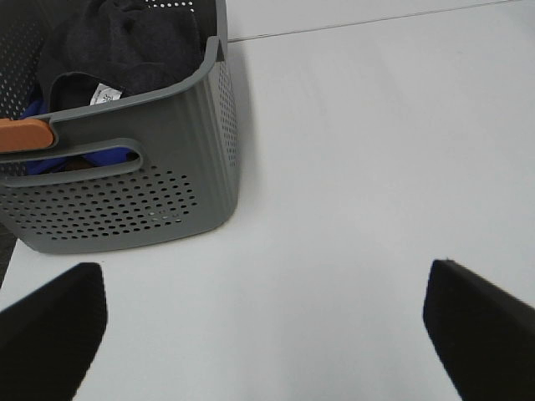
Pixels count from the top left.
For alignment with the grey perforated basket seen at 143,201, is a left correction of the hand required? (Y/N) Y.
how much further forward from fingertips to the grey perforated basket seen at 143,201
I need it in meters. Digits only. 0.248
